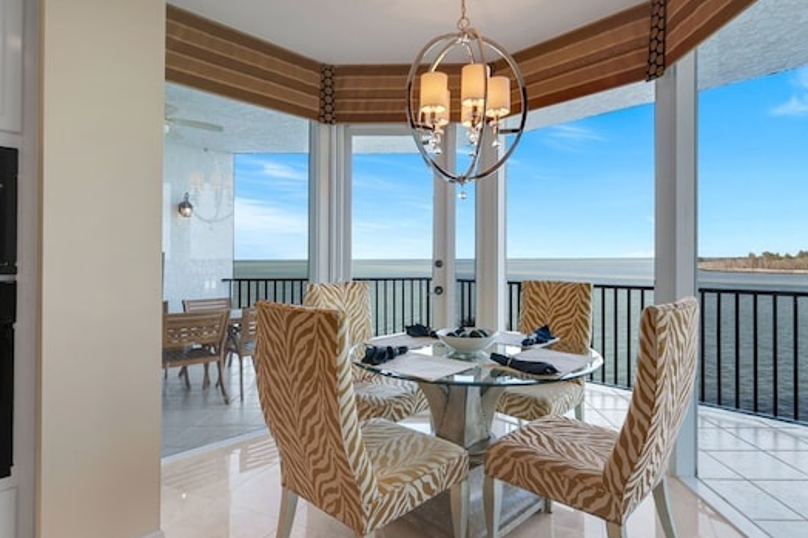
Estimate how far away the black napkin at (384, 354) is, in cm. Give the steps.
Opposite edges: (364, 352), (407, 351)
Real size ~ 17.9 cm
Size in the image = sqrt((407 - 364)**2 + (352 - 351)**2) = 43 px
Focal length ~ 450 px
Depth = focal length * real size / size in the image = 450 * 17.9 / 43 = 187.3 cm
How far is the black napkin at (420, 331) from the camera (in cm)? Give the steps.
Opposite edges: (404, 329), (436, 331)
Real size ~ 17.4 cm
Size in the image = sqrt((436 - 404)**2 + (331 - 329)**2) = 32 px
Depth = focal length * real size / size in the image = 450 * 17.4 / 32 = 244.7 cm
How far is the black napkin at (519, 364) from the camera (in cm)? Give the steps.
Opposite edges: (490, 360), (558, 372)
Real size ~ 25.2 cm
Size in the image = sqrt((558 - 490)**2 + (372 - 360)**2) = 69 px
Depth = focal length * real size / size in the image = 450 * 25.2 / 69 = 164.3 cm
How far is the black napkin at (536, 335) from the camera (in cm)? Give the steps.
Opposite edges: (522, 345), (551, 330)
Real size ~ 15.9 cm
Size in the image = sqrt((551 - 522)**2 + (345 - 330)**2) = 33 px
Depth = focal length * real size / size in the image = 450 * 15.9 / 33 = 216.8 cm
